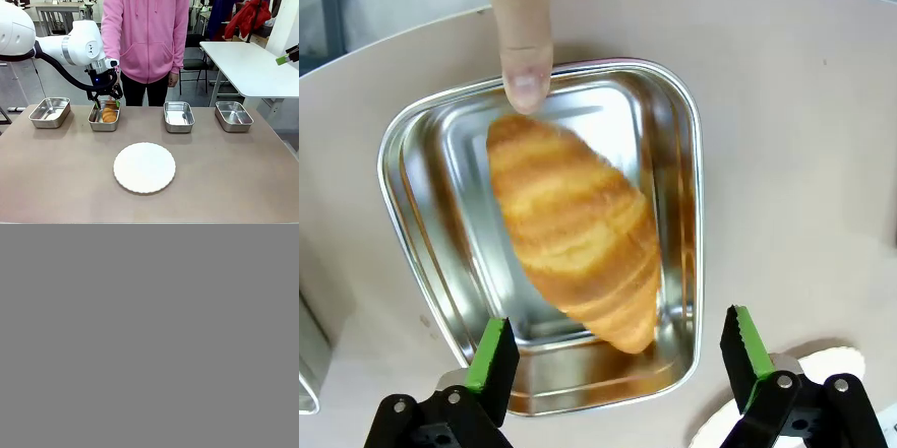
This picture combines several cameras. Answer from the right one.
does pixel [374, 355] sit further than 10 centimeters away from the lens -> yes
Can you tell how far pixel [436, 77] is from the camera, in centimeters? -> 16.2 centimeters
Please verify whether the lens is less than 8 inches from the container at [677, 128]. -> yes
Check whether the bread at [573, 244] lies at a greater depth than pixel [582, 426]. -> no
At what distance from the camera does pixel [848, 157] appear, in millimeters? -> 213 millimeters
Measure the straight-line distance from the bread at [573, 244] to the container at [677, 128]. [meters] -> 0.067 meters
